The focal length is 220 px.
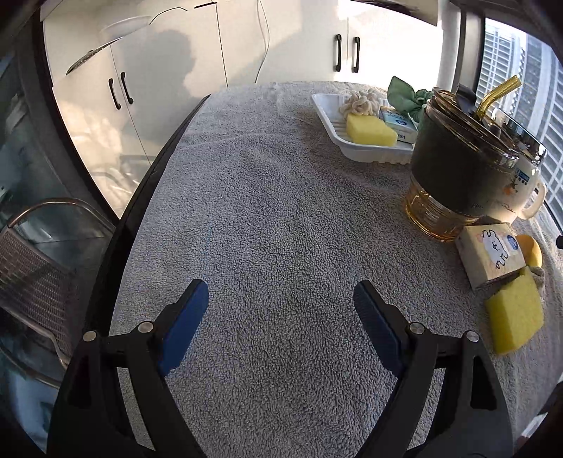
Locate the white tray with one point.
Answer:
(338, 132)

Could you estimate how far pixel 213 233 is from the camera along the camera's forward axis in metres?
0.174

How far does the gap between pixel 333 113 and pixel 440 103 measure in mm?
250

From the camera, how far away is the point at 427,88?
1.814ft

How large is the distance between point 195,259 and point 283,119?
25.5cm

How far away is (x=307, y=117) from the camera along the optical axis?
12.49 inches

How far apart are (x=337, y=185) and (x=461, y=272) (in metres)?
0.144

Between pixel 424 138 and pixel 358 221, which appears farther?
pixel 358 221

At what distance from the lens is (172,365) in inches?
2.46

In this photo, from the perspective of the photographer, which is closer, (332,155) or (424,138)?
(424,138)

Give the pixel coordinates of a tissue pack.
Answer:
[493, 252]

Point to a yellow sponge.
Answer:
(516, 317)

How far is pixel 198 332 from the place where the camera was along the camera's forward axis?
0.121 m

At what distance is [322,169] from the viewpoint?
0.217m

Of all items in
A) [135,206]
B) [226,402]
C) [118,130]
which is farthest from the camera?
[118,130]

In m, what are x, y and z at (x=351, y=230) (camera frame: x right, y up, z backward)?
(0.058, -0.004, -0.169)

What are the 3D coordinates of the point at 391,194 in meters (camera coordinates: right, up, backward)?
(0.110, 0.030, -0.192)

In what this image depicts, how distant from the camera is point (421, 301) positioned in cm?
12.4

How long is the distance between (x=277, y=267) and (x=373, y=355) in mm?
89

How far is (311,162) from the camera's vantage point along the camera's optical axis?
0.744 feet
